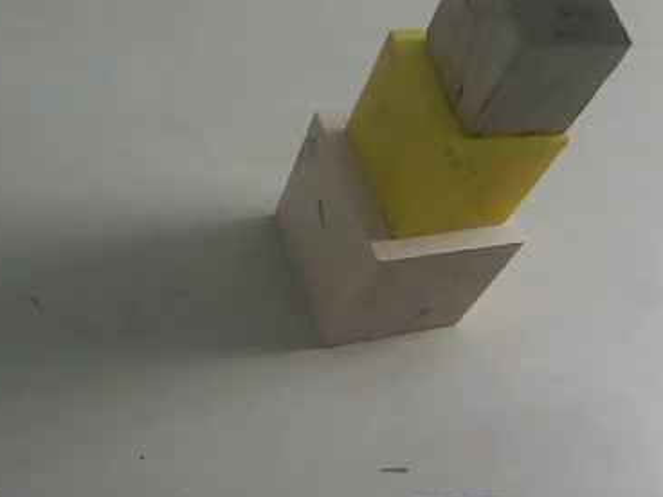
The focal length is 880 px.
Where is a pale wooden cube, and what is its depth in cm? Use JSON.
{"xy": [373, 283], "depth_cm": 38.7}
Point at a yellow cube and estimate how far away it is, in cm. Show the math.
Pixel: (440, 179)
Edges: (361, 99), (514, 210)
Size in pixels = √((514 - 361)² + (210 - 99)²) = 189 px
Physical size ≈ 8.2 cm
Distance = focal length · physical size / size in pixels = 880 · 8.2 / 189 = 38.2 cm
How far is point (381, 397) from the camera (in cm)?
43.0
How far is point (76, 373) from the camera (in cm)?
37.6
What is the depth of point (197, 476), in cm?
37.5
